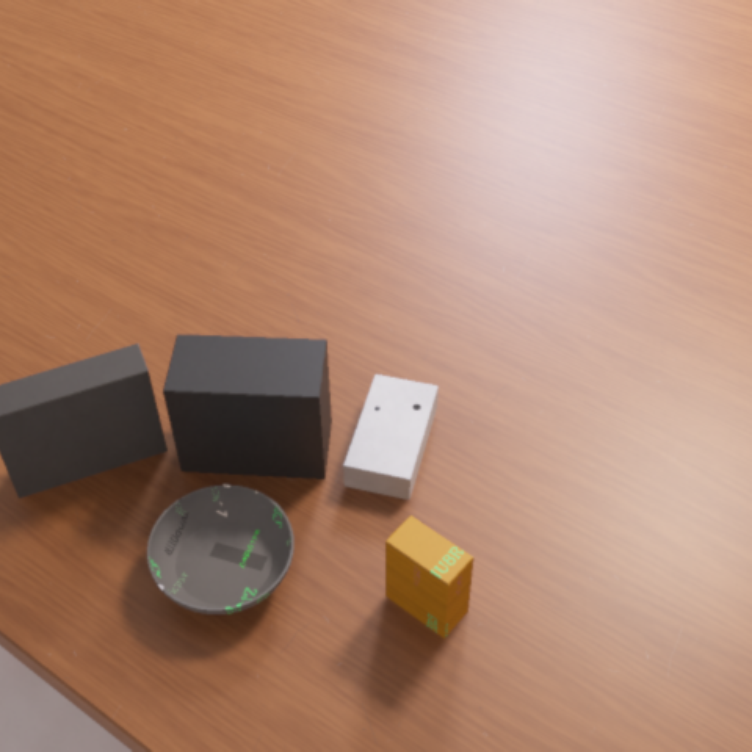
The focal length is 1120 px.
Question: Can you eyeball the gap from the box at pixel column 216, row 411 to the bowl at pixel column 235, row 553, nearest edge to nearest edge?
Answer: 3.0 cm

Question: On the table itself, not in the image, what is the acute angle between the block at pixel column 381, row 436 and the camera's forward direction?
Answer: 15 deg

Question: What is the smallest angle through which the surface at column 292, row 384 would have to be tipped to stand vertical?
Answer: 90 deg

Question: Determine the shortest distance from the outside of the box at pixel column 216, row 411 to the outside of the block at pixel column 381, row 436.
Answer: 1.5 cm

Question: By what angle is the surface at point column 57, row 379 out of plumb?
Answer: 90 deg

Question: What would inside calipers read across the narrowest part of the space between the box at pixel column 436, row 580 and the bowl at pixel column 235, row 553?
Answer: 6.4 cm

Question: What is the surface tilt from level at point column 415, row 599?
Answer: 90 deg

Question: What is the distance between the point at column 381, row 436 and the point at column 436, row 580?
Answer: 15.4 cm

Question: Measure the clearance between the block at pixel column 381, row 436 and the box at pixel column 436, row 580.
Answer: 6.0 cm

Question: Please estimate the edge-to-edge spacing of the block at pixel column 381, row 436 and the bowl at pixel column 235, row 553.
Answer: 5.9 cm

